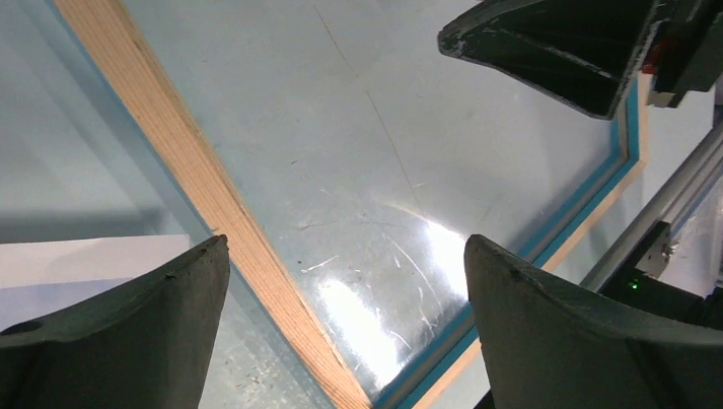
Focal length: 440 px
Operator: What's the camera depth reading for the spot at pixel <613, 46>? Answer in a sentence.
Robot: Measured from the camera, the spot at pixel <613, 46> is 15.5 cm away.
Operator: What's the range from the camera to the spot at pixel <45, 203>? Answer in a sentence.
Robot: Judging by eye, the spot at pixel <45, 203> is 14.4 cm from the camera.
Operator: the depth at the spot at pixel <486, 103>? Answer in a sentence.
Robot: The range from the camera to the spot at pixel <486, 103> is 26.6 cm.
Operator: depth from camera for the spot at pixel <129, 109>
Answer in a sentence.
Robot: The spot at pixel <129, 109> has a depth from the camera of 13.9 cm.
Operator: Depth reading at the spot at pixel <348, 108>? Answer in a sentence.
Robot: Relative to the camera, the spot at pixel <348, 108> sits at a depth of 20.6 cm.
